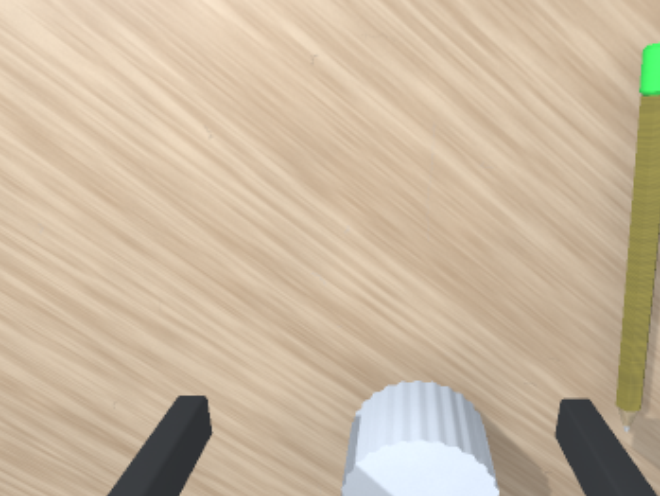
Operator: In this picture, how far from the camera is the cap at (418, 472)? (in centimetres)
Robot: 13.0 cm
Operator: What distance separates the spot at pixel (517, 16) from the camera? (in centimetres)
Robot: 11.9 cm
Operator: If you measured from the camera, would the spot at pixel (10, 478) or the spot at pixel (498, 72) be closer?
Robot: The spot at pixel (498, 72)
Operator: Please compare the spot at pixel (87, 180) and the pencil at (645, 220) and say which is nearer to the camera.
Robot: The pencil at (645, 220)
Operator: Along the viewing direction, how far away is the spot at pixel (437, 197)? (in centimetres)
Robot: 13.5 cm
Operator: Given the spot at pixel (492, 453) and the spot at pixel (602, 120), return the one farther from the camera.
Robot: The spot at pixel (492, 453)
